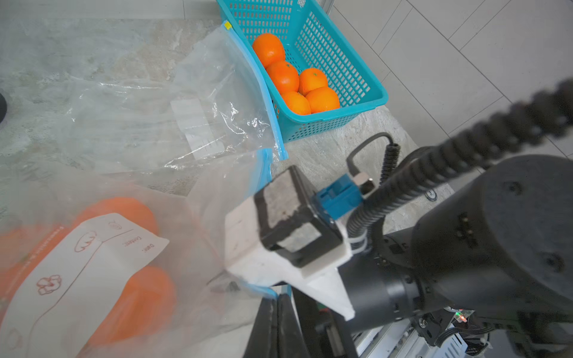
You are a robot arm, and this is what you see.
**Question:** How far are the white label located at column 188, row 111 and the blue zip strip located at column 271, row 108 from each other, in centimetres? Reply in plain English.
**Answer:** The actual distance between the white label located at column 188, row 111 and the blue zip strip located at column 271, row 108 is close to 16.7 cm.

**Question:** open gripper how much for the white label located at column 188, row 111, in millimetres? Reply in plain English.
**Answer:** The white label located at column 188, row 111 is roughly 45 mm across.

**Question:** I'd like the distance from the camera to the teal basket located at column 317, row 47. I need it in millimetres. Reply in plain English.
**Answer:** Seen from the camera, the teal basket located at column 317, row 47 lies at a depth of 500 mm.

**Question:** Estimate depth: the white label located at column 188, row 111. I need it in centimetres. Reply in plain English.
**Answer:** The camera sees the white label located at column 188, row 111 at a depth of 36.2 cm.

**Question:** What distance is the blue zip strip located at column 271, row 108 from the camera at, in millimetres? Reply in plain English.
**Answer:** The z-distance from the camera to the blue zip strip located at column 271, row 108 is 300 mm.

